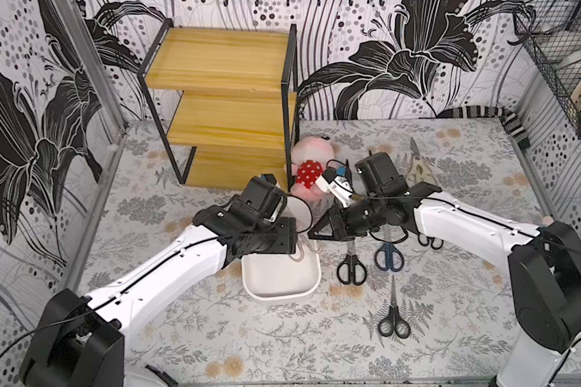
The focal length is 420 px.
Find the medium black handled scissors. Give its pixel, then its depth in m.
(393, 323), 0.858 m
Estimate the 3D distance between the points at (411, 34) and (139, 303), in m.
0.894
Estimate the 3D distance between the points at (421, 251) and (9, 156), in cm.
88.6
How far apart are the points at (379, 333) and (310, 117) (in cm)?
64.7
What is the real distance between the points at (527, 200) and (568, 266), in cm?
59.5
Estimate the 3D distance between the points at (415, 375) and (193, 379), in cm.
43.0
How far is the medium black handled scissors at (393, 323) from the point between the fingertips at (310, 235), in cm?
25.0
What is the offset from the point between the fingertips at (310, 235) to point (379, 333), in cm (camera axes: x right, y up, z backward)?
14.1, -19.9, 0.1
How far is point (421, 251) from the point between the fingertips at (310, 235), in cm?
29.2
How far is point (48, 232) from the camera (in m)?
0.933
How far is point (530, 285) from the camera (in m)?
0.479
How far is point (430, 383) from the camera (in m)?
0.810
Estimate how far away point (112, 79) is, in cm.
115.1
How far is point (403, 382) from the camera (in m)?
0.816
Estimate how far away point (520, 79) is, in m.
1.172
